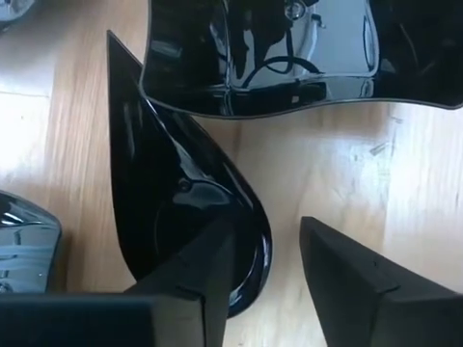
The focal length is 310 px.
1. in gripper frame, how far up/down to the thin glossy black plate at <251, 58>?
The up/down move of the end effector in its own frame that lines it up with the thin glossy black plate at <251, 58> is 2.2 in up.
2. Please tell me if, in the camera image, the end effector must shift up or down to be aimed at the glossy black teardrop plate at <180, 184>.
Shift up, then it points at the glossy black teardrop plate at <180, 184>.
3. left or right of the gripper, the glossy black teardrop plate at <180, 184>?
Left, judging by the image.
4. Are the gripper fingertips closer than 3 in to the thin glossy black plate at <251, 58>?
Yes
